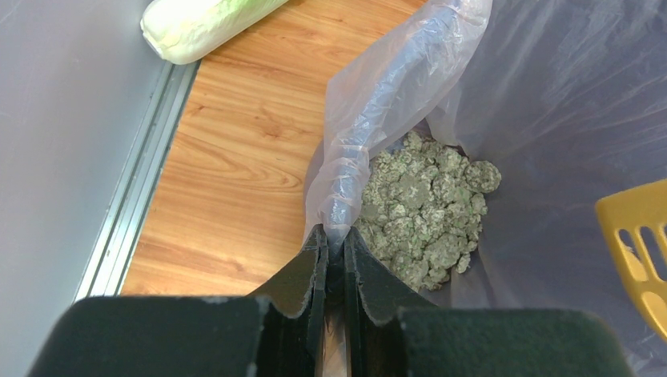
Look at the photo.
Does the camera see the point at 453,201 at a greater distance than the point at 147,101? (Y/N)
N
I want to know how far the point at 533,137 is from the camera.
29.4 centimeters
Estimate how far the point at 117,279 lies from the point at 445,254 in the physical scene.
36.4 centimeters
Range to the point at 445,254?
36.9 centimeters
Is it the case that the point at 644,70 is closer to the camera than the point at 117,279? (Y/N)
Y
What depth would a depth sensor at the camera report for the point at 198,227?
40.0 centimeters
